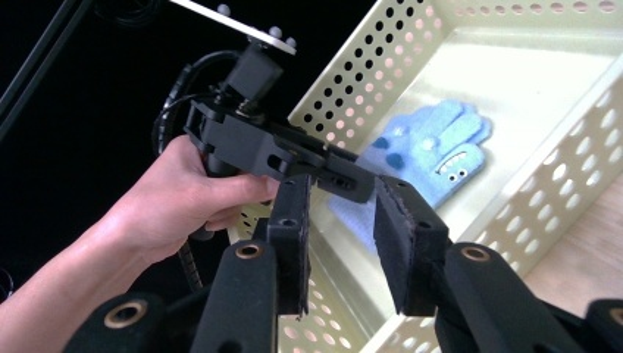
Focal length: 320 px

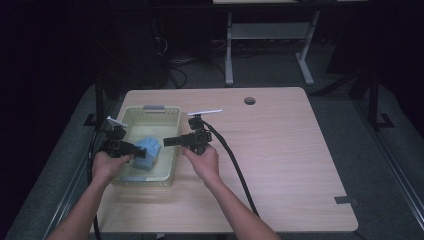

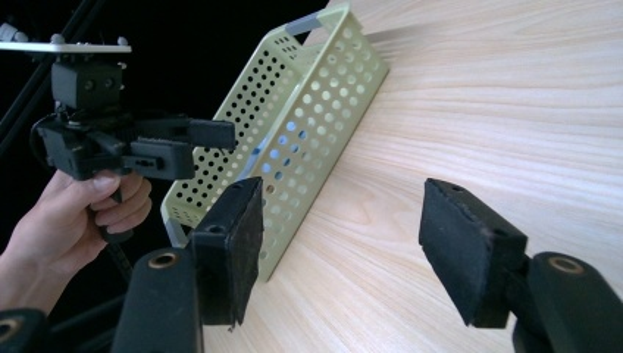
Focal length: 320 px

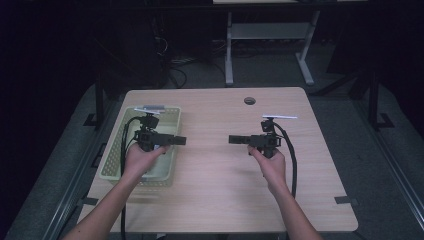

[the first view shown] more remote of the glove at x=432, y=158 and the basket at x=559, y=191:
glove
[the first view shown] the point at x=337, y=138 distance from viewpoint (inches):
12.7
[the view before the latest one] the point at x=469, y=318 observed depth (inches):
2.9
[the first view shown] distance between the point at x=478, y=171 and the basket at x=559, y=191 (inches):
3.1
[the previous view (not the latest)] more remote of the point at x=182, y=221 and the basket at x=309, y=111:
point at x=182, y=221
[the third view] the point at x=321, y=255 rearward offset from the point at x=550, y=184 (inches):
4.4
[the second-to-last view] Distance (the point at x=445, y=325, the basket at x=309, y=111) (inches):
8.1
